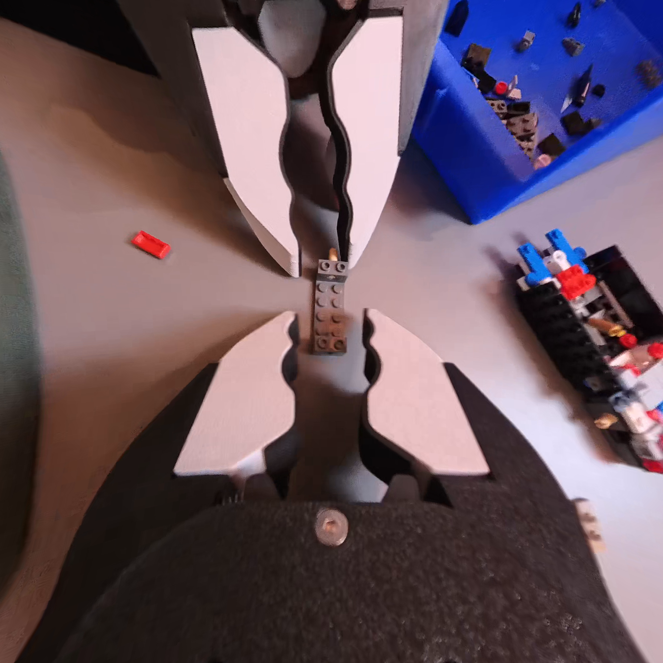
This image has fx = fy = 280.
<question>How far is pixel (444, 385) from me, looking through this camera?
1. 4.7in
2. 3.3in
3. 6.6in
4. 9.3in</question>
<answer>2</answer>
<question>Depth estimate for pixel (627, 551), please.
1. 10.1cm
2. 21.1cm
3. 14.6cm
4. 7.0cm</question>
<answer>3</answer>
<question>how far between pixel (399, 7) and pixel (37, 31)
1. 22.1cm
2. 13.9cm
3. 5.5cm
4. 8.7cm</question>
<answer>1</answer>
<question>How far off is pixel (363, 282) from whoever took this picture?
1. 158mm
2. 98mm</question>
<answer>1</answer>
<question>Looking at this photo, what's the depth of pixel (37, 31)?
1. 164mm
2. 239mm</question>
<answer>1</answer>
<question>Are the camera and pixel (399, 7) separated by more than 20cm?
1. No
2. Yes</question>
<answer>1</answer>
